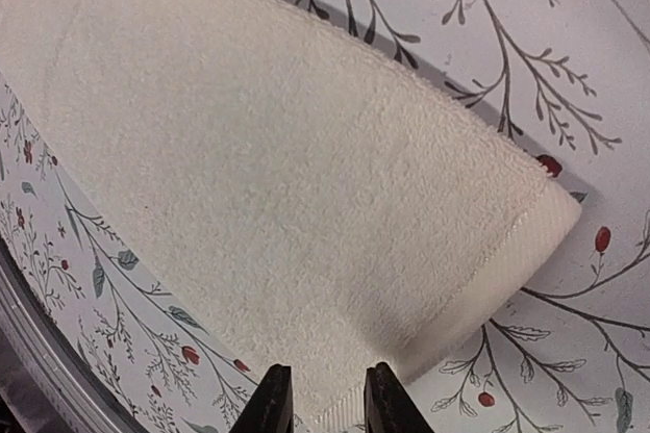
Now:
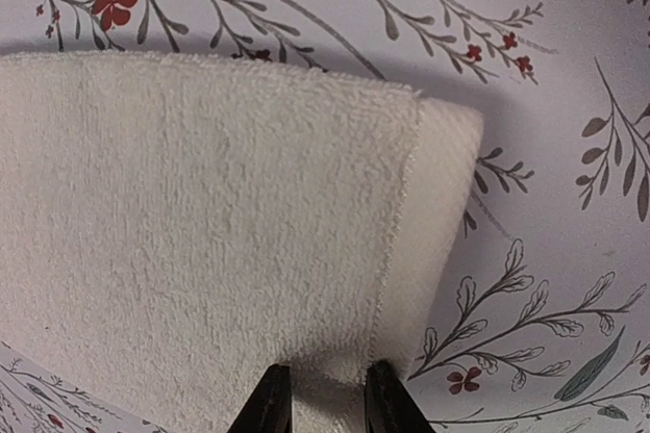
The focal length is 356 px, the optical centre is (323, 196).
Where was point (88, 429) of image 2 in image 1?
[236, 361]
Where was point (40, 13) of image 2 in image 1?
out of view
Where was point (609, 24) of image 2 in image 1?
out of view
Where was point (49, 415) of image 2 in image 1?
[184, 347]
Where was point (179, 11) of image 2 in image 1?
out of view
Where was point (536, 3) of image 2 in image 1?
out of view
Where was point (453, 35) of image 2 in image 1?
out of view
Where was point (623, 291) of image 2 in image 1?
out of view
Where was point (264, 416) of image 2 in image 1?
on the gripper
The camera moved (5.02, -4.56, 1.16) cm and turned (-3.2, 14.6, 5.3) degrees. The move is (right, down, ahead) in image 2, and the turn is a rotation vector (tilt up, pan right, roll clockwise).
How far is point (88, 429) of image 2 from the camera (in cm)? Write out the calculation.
Same point in image 1: (236, 361)
Lens distortion: too large to triangulate
Depth by eye ~ 12.5 cm
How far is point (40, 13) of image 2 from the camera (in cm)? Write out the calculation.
Same point in image 1: out of view, so can't triangulate
Depth by eye ~ 7.9 cm
